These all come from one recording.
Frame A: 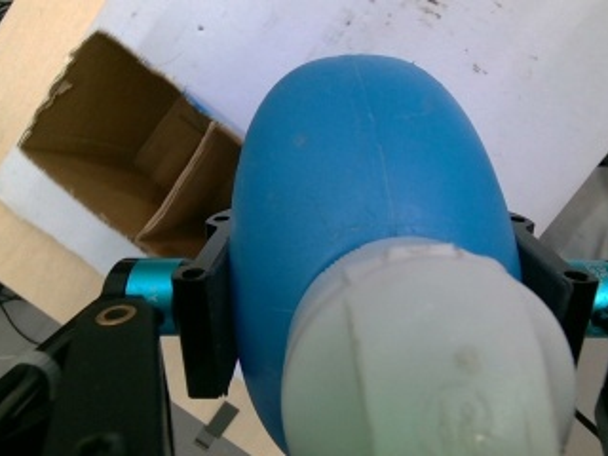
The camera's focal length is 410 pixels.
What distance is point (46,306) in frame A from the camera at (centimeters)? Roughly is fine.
49
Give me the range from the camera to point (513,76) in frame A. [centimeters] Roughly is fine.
40
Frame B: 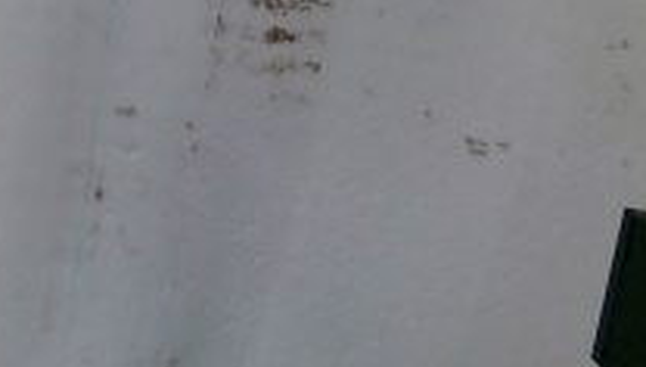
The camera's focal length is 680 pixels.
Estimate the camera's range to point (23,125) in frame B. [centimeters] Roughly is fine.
23
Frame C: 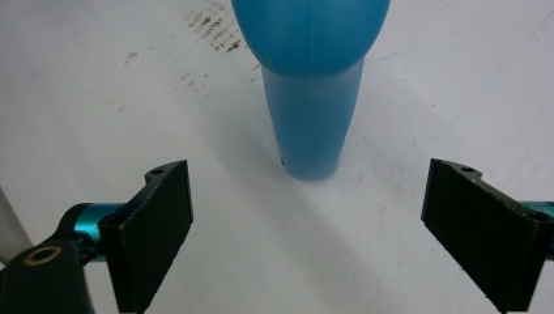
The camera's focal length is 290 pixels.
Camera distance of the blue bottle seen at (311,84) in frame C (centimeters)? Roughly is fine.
9
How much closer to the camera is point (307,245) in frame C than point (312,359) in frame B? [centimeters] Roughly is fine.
5
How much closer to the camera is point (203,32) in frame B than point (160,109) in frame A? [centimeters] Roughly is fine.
18
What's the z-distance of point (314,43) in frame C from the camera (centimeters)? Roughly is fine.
8
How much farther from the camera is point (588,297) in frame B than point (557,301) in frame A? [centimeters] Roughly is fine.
18
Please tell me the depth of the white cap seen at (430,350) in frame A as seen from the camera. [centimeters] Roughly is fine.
5
